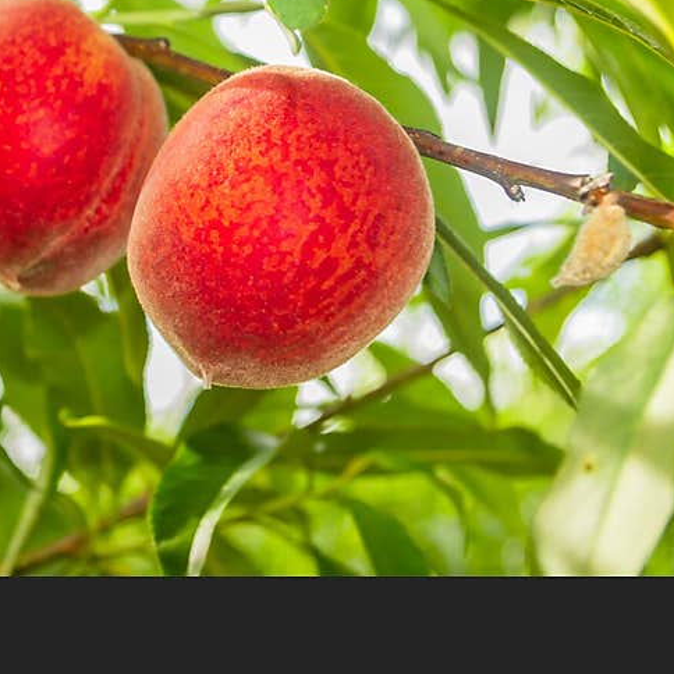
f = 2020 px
which farther the peach near 280,229 or the sunlit leaf near 202,493: the sunlit leaf
the peach near 280,229 real width: 7.0 cm
viewer distance to the fruit cluster: 49.0 cm
estimated 3D distance, the fruit cluster near 98,170 to the sunlit leaf near 202,493: 10.2 cm
